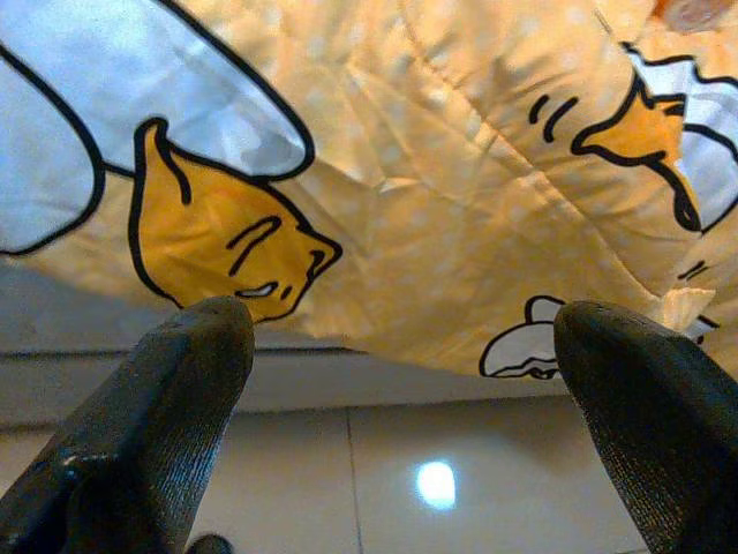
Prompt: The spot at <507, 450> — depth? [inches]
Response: 31.0 in

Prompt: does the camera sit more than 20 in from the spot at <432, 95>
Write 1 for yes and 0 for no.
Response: 0

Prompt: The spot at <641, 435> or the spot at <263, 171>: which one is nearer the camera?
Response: the spot at <641, 435>

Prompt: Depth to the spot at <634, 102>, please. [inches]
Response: 10.5 in

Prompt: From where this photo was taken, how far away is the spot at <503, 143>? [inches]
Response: 11.0 in

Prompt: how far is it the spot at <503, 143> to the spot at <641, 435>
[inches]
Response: 9.2 in

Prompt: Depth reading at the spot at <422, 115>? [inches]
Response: 10.6 in

